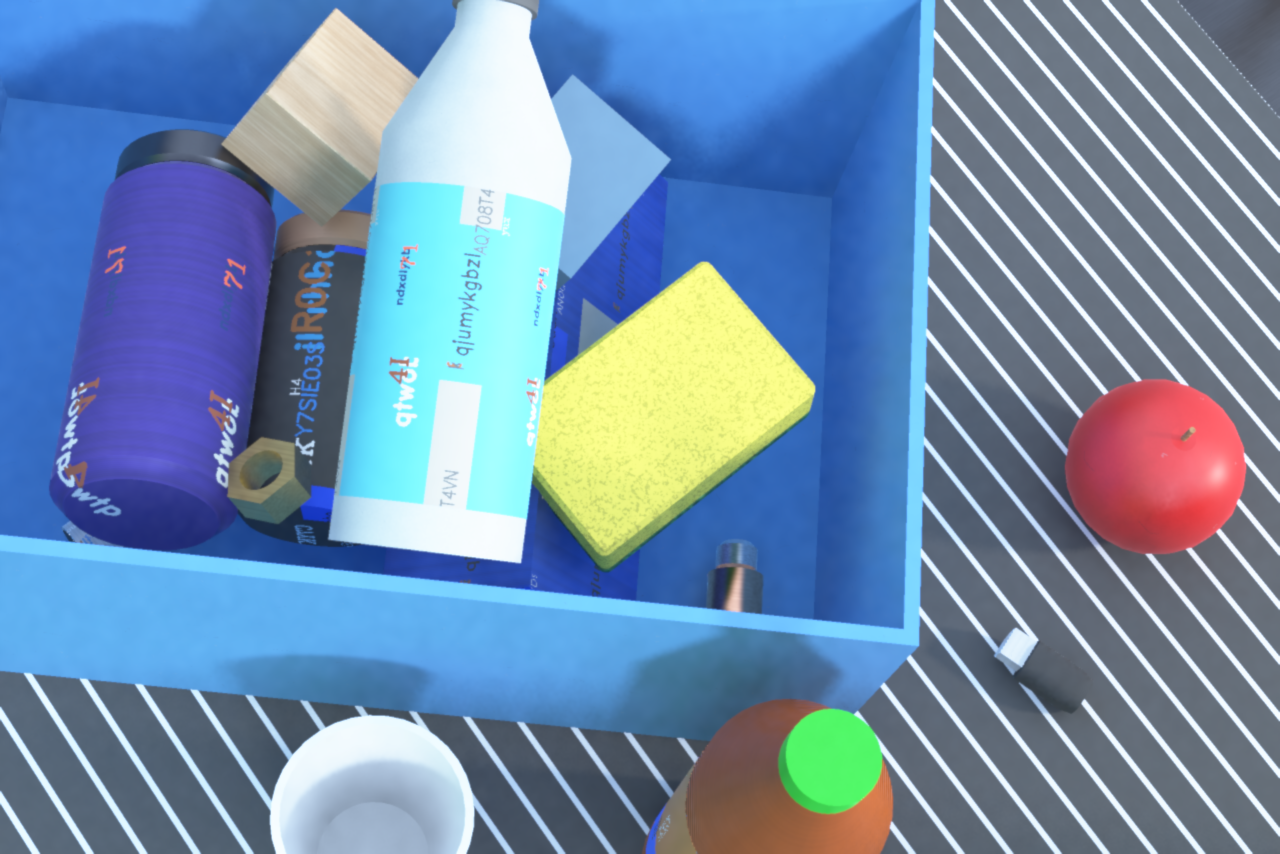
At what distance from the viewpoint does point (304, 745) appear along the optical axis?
2.428 ft

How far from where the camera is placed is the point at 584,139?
0.765m

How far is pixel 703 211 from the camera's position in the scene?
3.083ft

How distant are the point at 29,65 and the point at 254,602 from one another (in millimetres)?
308

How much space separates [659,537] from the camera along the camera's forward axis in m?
0.882

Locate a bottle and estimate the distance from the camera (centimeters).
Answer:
(781, 787), 65.7 centimeters

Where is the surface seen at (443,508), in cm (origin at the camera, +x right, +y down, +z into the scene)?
(-6.4, 2.7, 68.4)

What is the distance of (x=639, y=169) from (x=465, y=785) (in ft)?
0.762

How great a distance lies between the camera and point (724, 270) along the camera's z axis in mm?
930

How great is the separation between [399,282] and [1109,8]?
1.529ft

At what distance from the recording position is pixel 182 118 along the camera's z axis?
3.035ft

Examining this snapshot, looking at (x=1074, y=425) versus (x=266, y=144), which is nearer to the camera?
(x=266, y=144)

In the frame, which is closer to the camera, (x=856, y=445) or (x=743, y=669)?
(x=743, y=669)

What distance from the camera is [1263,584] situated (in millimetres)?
911

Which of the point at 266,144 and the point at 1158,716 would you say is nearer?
the point at 266,144

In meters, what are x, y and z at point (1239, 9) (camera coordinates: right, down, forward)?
(0.621, -0.432, 2.161)

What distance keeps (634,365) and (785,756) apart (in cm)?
18.4

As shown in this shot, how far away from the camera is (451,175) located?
2.269 feet
